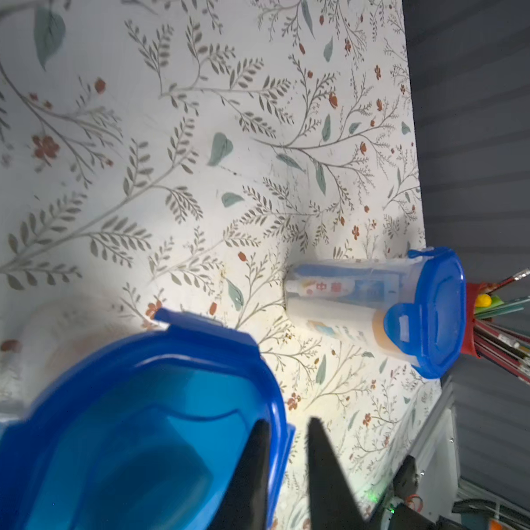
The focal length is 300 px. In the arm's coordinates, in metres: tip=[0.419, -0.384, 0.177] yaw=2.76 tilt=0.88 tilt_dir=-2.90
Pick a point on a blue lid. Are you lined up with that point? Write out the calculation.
Blue lid: at (424, 326)
Going straight down, the gripper lands at: (127, 343)
Gap right in the picture ≈ 0.136 m
Gap up in the picture ≈ 0.013 m
Picture right, in the arm's axes = (cos(yaw), sin(yaw)) = (cos(2.76), sin(2.76)) = (-0.928, 0.372)
Picture up, in the arm's axes = (-sin(yaw), cos(yaw)) = (-0.372, -0.928)
Move = gap right · picture right + gap up · picture up = 0.136 · (-0.928, 0.372) + 0.013 · (-0.372, -0.928) = (-0.131, 0.039) m
New position = tip + move = (0.419, -0.384) + (-0.131, 0.039) = (0.288, -0.345) m
Length of the move = √((-0.131)² + 0.039²) = 0.137 m
Lined up (within 0.02 m)? 0.137 ≥ 0.02, so no
